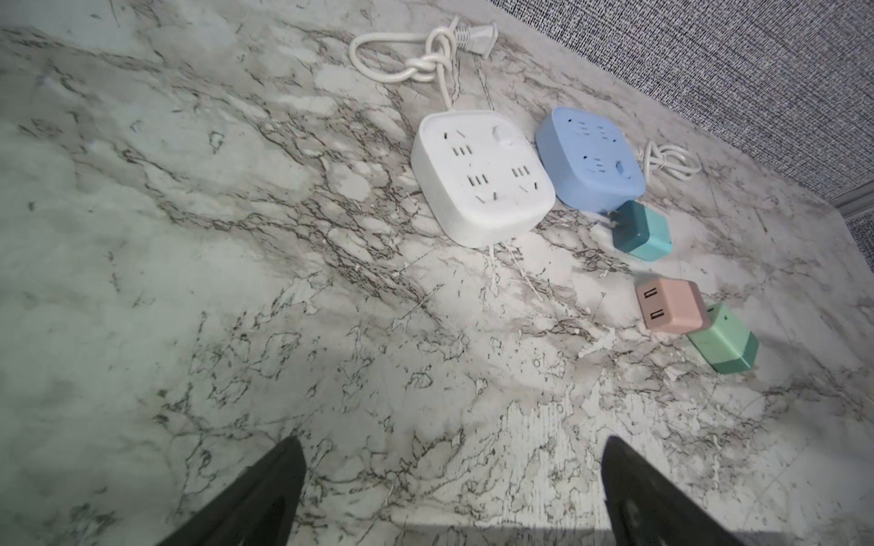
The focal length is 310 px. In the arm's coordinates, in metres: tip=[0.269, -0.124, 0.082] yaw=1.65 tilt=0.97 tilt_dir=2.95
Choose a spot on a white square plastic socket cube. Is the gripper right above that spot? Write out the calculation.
White square plastic socket cube: pixel (482, 177)
Going straight down, the gripper lands at: (392, 450)
Offset right in the image ~ 0.046 m
Offset up in the image ~ 0.163 m
Image right, in the arm's axes = (cos(yaw), sin(yaw)) = (cos(1.65), sin(1.65)) = (-0.079, 0.997)
Image up, in the arm's axes = (-sin(yaw), cos(yaw)) = (-0.997, -0.079)
Move = offset right * image right + offset up * image up = 0.046 * (-0.079, 0.997) + 0.163 * (-0.997, -0.079) = (-0.166, 0.033) m
Target = tip + move = (0.269, -0.124) + (-0.166, 0.033) = (0.103, -0.091) m
Distance to move = sqrt((-0.166)**2 + 0.033**2) = 0.169 m
Lined up (within 0.02 m)? 0.169 >= 0.02, so no
